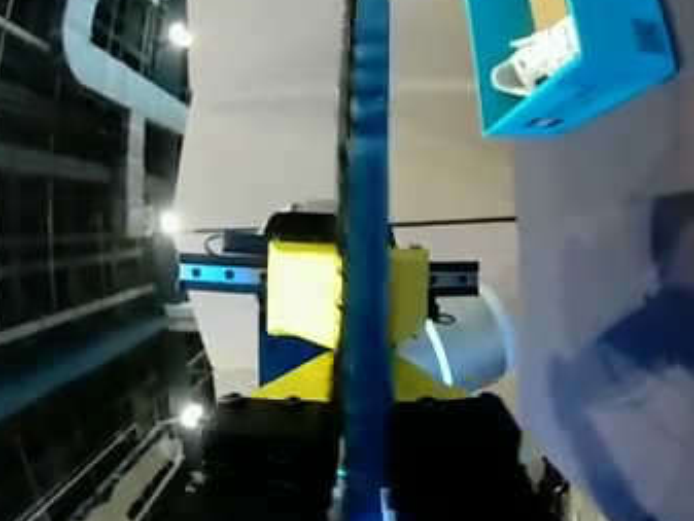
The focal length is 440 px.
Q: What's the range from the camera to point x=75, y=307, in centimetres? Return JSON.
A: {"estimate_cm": 510}
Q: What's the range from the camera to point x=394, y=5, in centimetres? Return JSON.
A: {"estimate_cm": 168}
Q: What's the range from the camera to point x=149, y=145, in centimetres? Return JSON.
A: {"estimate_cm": 627}
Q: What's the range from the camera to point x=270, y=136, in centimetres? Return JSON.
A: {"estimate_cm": 179}
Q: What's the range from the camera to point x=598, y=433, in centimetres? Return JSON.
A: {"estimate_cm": 58}
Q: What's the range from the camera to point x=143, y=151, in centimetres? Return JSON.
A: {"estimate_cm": 607}
